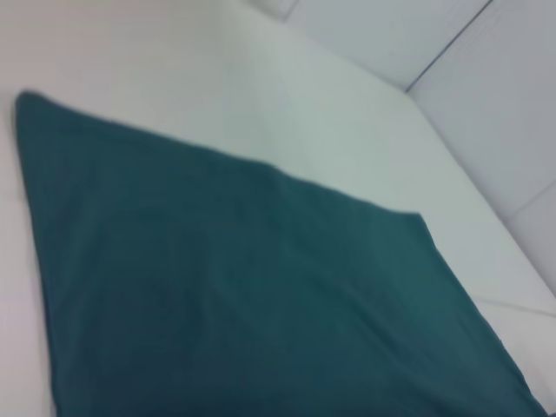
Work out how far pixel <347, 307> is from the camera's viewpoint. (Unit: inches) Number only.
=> 19
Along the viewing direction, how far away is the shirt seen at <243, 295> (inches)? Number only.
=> 16
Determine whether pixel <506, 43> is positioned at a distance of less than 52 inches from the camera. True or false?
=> true
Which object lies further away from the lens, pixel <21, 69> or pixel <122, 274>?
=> pixel <21, 69>
